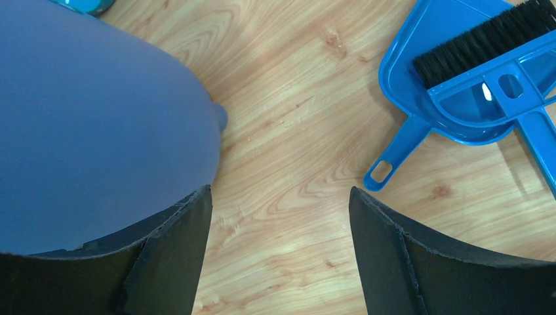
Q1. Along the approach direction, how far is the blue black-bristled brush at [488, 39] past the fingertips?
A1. I'd say 13.5 cm.

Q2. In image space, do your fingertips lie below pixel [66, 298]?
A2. Nope.

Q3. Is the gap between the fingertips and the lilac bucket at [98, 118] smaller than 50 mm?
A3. Nope

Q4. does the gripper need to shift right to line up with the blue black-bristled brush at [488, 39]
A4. Yep

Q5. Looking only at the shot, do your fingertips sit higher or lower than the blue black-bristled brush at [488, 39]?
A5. The fingertips are lower in the shot.

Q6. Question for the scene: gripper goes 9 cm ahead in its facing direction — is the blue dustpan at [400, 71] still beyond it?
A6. Yep

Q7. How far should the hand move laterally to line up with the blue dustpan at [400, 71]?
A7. 10.5 cm right to line up with the blue dustpan at [400, 71].

